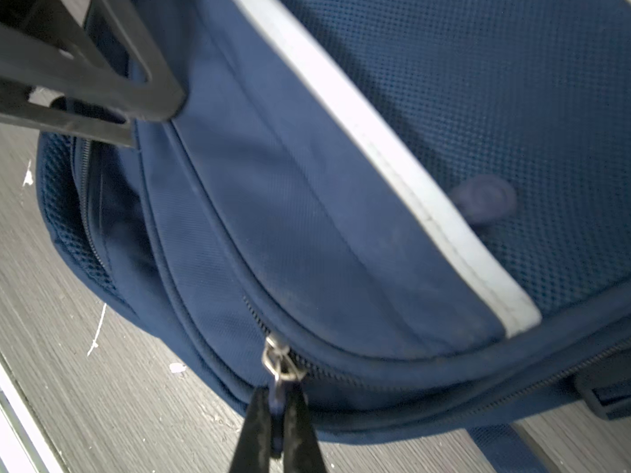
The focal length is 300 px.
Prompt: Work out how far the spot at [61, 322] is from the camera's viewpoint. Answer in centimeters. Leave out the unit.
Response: 22

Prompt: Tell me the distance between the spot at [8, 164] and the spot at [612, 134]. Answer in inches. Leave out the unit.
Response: 14

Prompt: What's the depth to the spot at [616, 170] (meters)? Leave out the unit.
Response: 0.08

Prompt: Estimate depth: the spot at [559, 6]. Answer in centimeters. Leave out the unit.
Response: 9

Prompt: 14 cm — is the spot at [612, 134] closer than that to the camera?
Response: yes

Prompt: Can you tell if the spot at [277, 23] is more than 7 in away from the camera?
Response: no

